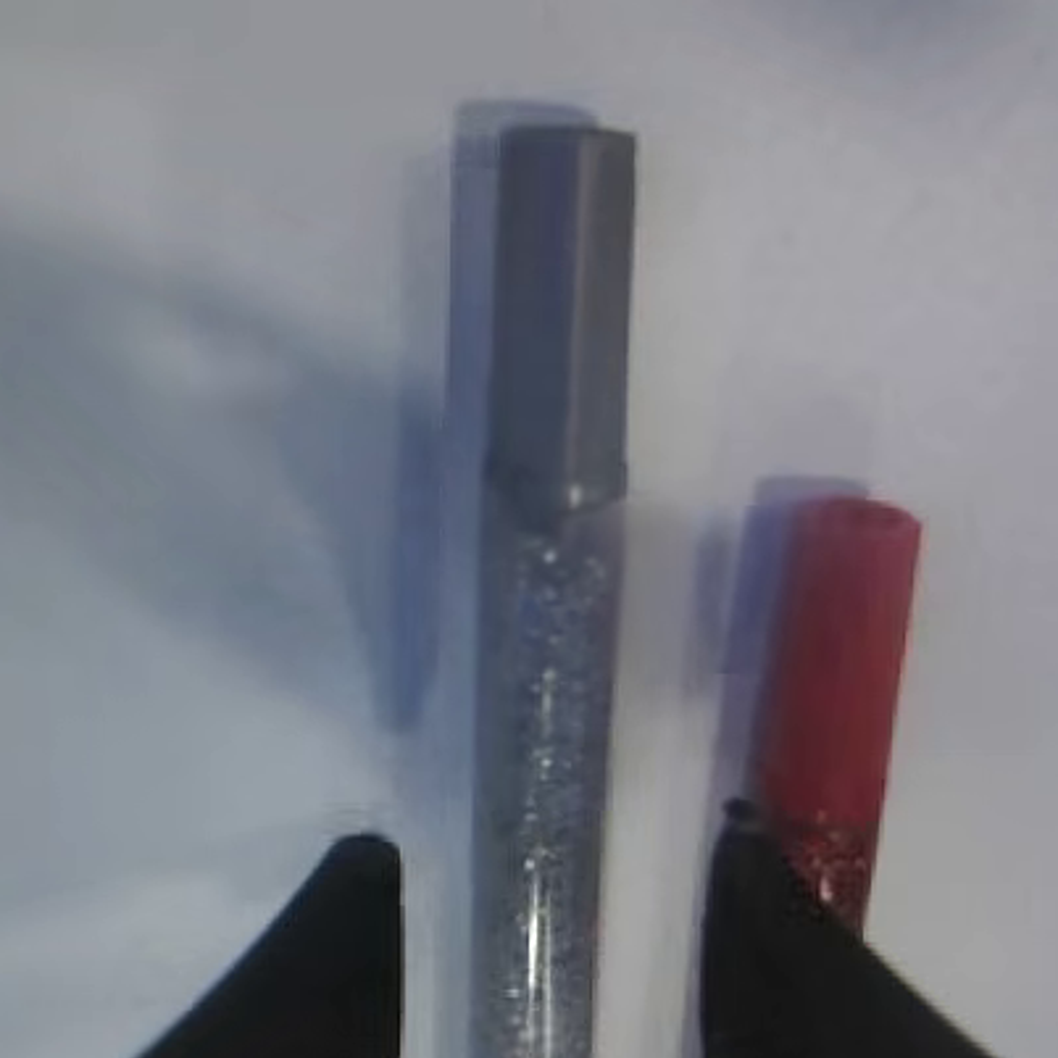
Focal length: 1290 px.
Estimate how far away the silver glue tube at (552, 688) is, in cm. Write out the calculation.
Physical size ~ 1.4 cm
Endpoints: (480, 685), (612, 691)
Apparent size = sqrt((612 - 480)**2 + (691 - 685)**2) = 132 px
Depth = focal length * physical size / apparent size = 1290 * 1.4 / 132 = 13.7 cm
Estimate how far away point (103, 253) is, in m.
0.117
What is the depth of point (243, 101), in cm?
11.4
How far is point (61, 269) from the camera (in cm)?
11.7
